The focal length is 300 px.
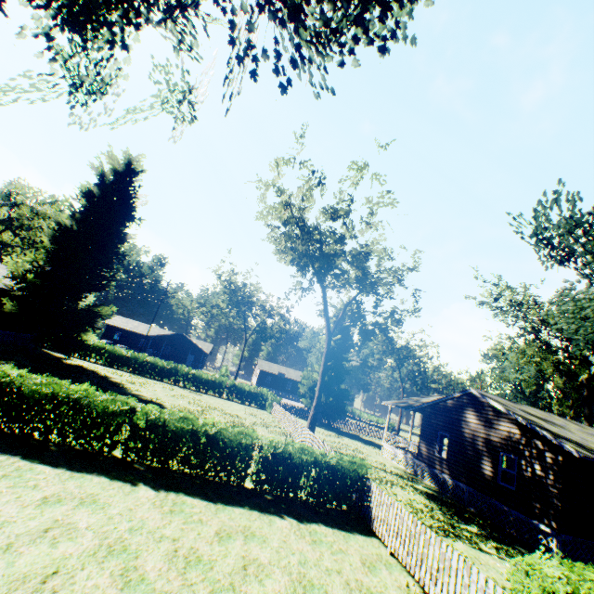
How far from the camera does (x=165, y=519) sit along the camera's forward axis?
287 inches

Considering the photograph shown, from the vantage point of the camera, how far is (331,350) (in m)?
36.4

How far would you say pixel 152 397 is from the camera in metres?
22.0

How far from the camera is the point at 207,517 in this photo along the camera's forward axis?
26.1 feet

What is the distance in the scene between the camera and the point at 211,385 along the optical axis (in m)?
33.8

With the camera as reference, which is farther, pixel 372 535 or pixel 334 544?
pixel 372 535

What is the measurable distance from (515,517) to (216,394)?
28754 mm

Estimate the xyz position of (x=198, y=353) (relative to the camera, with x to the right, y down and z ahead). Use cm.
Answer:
(-2083, 1183, 6259)

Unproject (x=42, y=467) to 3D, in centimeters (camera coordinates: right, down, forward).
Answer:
(-685, 458, 799)

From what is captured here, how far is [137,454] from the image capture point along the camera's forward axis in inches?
382

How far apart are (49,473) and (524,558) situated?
11078 millimetres

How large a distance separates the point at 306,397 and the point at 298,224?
838 inches

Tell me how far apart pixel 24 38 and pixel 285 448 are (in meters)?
15.2

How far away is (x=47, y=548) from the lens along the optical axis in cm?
534

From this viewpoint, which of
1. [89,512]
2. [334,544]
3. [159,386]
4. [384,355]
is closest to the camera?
[89,512]

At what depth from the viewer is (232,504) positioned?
9086mm

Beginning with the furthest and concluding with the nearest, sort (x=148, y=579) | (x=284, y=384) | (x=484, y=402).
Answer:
(x=284, y=384) > (x=484, y=402) > (x=148, y=579)

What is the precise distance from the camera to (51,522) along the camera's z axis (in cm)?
601

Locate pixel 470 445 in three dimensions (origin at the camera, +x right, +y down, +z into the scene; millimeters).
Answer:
(10709, 9216, 18375)

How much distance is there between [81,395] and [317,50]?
40.2 feet

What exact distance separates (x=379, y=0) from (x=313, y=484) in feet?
45.6

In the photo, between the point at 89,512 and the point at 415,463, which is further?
the point at 415,463

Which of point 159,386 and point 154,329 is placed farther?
point 154,329
